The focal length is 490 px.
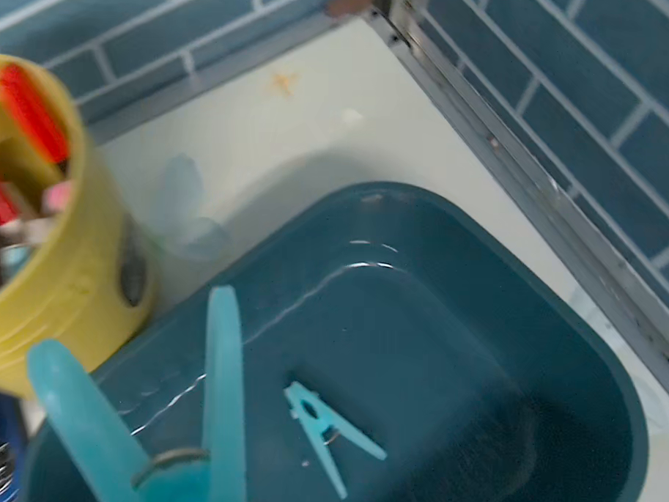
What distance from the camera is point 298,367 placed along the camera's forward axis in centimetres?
29.0

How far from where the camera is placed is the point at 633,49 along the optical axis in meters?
0.321

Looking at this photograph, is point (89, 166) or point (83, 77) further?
point (83, 77)

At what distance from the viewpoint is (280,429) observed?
27.7cm

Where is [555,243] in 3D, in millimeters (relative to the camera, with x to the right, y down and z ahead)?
(126, -4, 348)

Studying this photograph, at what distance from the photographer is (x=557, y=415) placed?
10.96 inches

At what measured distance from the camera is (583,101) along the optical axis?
0.364 meters

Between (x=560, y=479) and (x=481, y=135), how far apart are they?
218 mm

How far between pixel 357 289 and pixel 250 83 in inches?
6.77

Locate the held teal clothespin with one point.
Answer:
[174, 475]

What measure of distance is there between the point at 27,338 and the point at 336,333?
7.03 inches

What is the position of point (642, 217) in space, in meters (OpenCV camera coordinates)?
(0.177, -0.020, 0.364)

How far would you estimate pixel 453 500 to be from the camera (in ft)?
0.896

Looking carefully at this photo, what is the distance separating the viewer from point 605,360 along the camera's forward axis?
0.243m

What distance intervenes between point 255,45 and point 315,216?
0.207 metres

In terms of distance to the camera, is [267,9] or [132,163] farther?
[267,9]

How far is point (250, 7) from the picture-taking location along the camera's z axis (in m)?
0.379

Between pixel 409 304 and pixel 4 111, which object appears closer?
pixel 4 111
